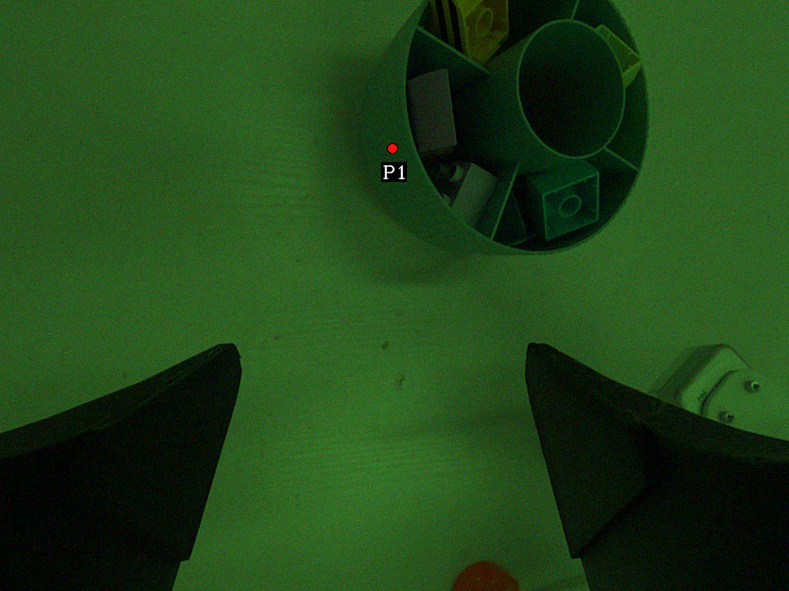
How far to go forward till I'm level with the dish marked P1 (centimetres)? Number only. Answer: 12.3
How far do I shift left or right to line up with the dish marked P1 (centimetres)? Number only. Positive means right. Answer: 0.4
